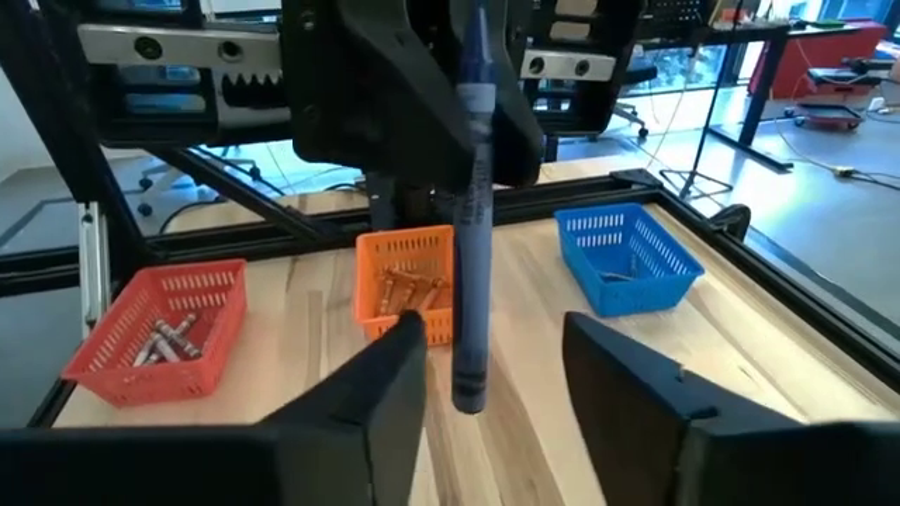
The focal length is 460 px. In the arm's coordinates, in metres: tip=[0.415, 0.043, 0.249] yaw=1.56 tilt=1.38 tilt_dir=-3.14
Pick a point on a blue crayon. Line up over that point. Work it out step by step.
Blue crayon: at (468, 211)
Spot straight below the gripper: below the picture
Gap right in the picture ≈ -0.007 m
Gap up in the picture ≈ 0.007 m
Picture right, in the arm's axes = (cos(yaw), sin(yaw)) = (cos(1.56), sin(1.56)) = (0.011, 1.000)
Picture up, in the arm's axes = (-sin(yaw), cos(yaw)) = (-1.000, 0.011)
Move = gap right * picture right + gap up * picture up = -0.007 * (0.011, 1.000) + 0.007 * (-1.000, 0.011) = (-0.007, -0.007) m
New position = tip + move = (0.415, 0.043) + (-0.007, -0.007) = (0.408, 0.036) m
Distance to move = sqrt((-0.007)^2 + (-0.007)^2) = 0.010 m
Lined up before the move (within 0.02 m)? 0.010 < 0.02, so yes
